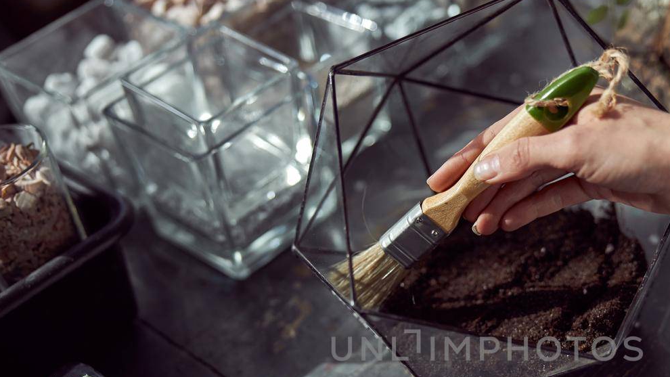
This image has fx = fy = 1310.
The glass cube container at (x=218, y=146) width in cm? about 11.6 centimeters
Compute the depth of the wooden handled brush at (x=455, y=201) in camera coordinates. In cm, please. about 69.6 centimeters
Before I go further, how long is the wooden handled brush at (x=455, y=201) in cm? about 19.6 centimeters
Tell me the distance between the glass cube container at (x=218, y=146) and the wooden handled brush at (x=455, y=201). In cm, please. about 17.6 centimeters
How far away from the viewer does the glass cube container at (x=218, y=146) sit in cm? about 78.9 centimeters
